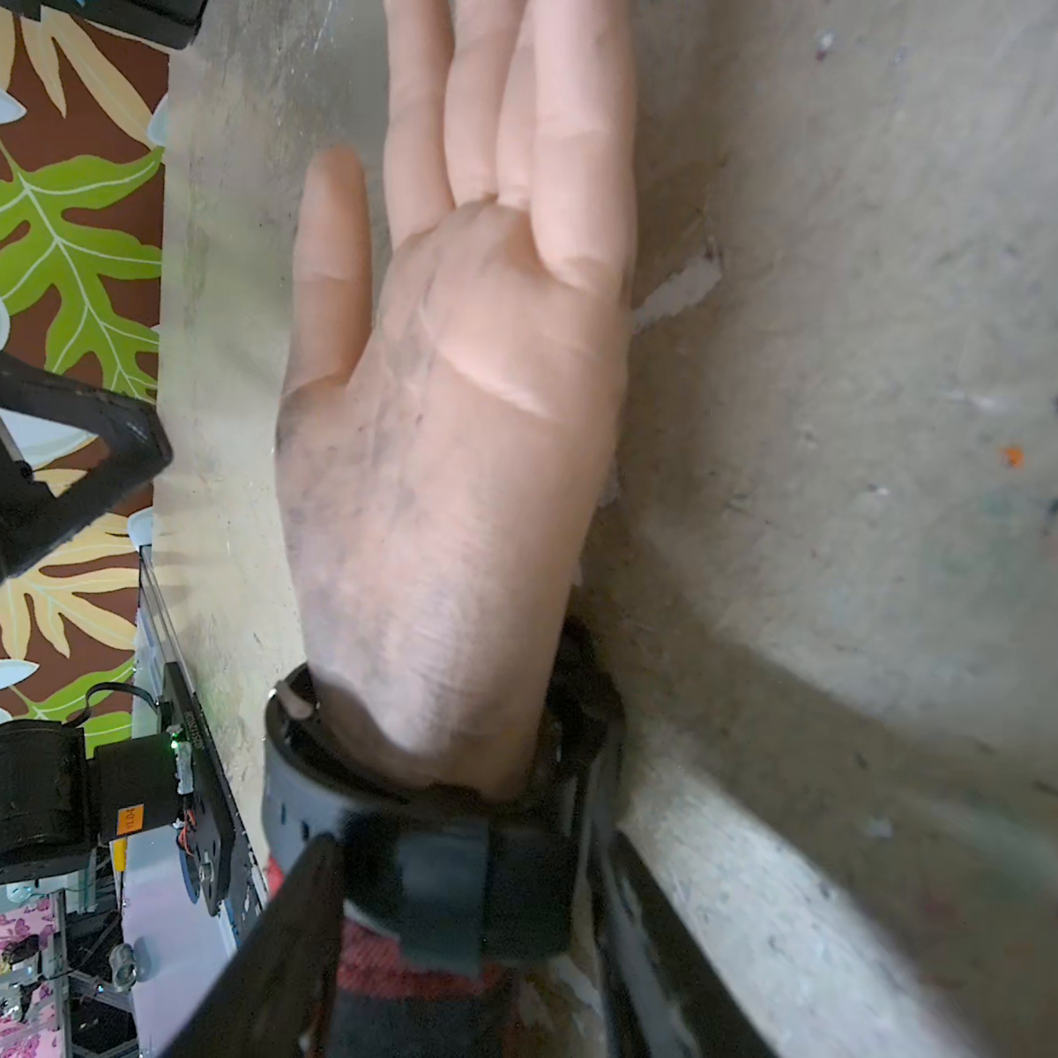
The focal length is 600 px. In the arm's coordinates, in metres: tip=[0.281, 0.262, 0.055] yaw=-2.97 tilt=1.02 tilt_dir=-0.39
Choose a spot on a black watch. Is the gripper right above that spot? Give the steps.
Black watch: pixel (458, 868)
Going straight down, the gripper lands at: (465, 866)
Gap right in the image ≈ 0.004 m
Gap up in the image ≈ 0.002 m
Image right, in the arm's axes = (cos(yaw), sin(yaw)) = (cos(-2.97), sin(-2.97)) = (-0.985, -0.171)
Image up, in the arm's axes = (-sin(yaw), cos(yaw)) = (0.171, -0.985)
Move = gap right × image right + gap up × image up = 0.004 × (-0.985, -0.171) + 0.002 × (0.171, -0.985) = (-0.004, -0.003) m
New position = tip + move = (0.281, 0.262) + (-0.004, -0.003) = (0.277, 0.259) m
Distance to move = √((-0.004)² + (-0.003)²) = 0.005 m
Lined up (within 0.02 m)? 0.005 < 0.02, so yes
